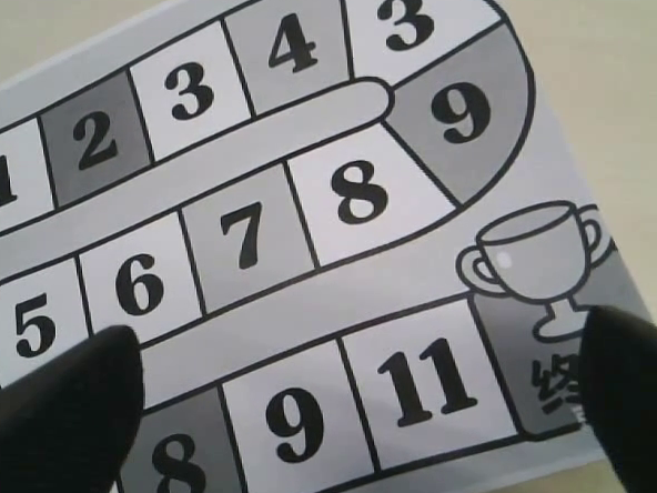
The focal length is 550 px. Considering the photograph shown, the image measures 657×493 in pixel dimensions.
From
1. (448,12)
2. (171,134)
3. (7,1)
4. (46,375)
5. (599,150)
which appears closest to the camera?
(46,375)

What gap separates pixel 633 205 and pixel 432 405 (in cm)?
8.9

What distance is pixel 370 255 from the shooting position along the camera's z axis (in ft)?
0.625

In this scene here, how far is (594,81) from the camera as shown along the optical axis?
0.182m

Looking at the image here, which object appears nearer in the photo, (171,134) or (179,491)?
(179,491)

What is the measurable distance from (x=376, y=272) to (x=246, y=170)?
64 mm

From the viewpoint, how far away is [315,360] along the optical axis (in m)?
0.189

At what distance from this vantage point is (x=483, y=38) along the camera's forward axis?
194 mm

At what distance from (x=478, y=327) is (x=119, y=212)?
0.473 feet

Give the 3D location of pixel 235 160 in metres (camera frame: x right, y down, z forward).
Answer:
(-0.036, -0.033, 0.211)

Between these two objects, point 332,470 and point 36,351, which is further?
point 36,351

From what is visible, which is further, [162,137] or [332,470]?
[162,137]

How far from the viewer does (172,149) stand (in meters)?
0.219

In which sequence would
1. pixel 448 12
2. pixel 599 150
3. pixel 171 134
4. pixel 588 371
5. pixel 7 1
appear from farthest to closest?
pixel 7 1 → pixel 171 134 → pixel 448 12 → pixel 599 150 → pixel 588 371

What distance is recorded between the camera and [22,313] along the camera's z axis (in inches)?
8.80

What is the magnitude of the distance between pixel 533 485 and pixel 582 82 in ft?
0.425

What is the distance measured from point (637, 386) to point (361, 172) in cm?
11.9

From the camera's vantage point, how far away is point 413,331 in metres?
0.182

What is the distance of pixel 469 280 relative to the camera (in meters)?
0.180

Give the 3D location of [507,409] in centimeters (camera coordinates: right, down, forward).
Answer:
(5.5, 5.0, 17.0)

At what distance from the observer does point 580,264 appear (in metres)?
0.173

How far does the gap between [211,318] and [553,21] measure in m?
0.161

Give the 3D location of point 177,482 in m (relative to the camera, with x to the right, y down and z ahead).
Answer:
(-0.052, 0.081, 0.194)
